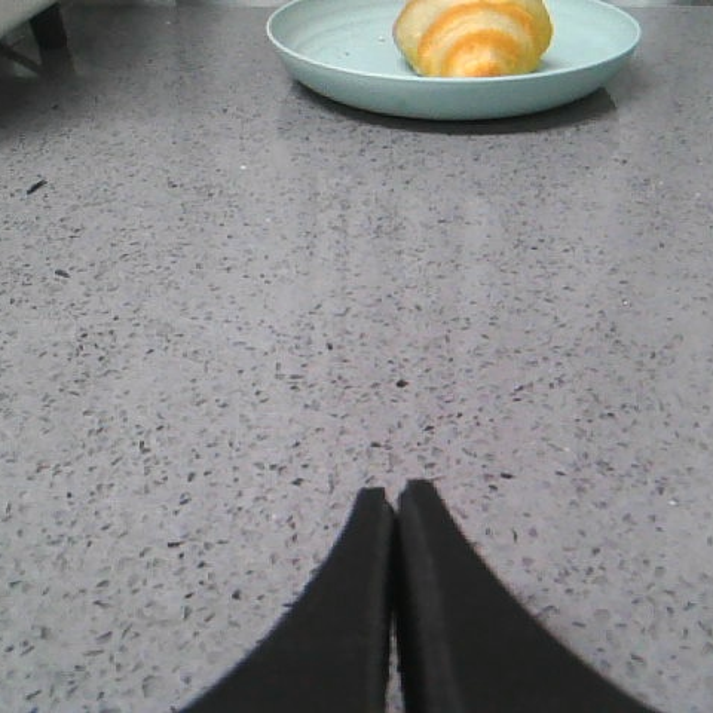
Query: The plate at (349, 52): lateral and vertical shift needed to align the TCP?
Result: left: 2.5cm, up: 7.9cm
Query: The plate at (349, 52): still ahead of the fingertips after they advance 20cm in the direction they face? Reply YES or NO.
Result: YES
